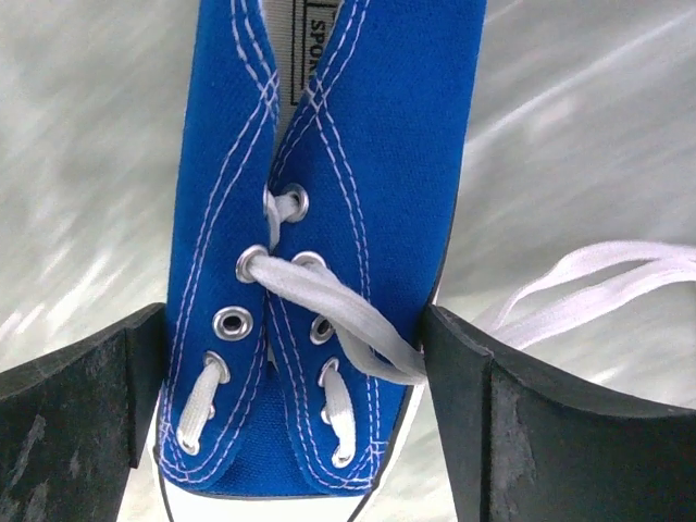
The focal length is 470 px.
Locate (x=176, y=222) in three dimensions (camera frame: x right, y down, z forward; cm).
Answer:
(-4.4, -1.0, 11.7)

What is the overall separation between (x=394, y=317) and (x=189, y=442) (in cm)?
6.6

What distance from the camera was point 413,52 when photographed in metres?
0.116

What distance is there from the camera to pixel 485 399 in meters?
0.097

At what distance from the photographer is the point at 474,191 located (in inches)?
6.41

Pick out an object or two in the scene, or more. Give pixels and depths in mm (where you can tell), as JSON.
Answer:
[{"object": "sneaker", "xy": [323, 163], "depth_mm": 120}, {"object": "loose white laces", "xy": [628, 272]}]

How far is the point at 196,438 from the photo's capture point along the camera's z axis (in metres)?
0.128

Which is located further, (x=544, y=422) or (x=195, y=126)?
(x=195, y=126)

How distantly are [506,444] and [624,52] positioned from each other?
129 mm

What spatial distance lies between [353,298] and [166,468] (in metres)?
0.077

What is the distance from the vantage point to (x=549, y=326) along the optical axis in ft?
0.590

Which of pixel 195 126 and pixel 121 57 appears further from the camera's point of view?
pixel 121 57

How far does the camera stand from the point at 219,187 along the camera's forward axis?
111 millimetres

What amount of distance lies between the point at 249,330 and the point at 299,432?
0.117 ft

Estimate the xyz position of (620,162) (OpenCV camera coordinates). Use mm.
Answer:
(90, -33, 162)

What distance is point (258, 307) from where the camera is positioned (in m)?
0.122

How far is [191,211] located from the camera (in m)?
0.113

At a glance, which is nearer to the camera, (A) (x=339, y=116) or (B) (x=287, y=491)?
(A) (x=339, y=116)
